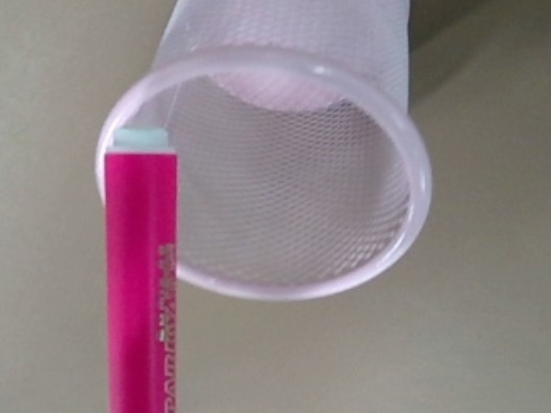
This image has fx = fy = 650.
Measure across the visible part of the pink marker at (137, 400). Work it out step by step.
True size ≈ 1.4 cm
Edges: (111, 400), (175, 400)
Size in the image = 175 - 111 = 64 px
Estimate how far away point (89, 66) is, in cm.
27.3
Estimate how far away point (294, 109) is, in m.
0.237
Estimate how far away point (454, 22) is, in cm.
22.8
